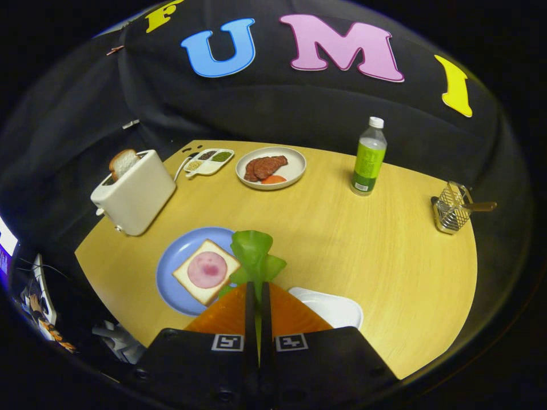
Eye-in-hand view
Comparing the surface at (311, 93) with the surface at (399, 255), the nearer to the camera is the surface at (399, 255).
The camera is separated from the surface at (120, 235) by 40.3 cm.
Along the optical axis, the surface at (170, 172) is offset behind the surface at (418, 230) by 28.1 cm.
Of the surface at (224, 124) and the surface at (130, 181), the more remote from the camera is the surface at (224, 124).
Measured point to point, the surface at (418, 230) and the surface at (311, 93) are 53.7 cm apart.
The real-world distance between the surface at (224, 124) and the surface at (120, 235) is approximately 62.5 cm.
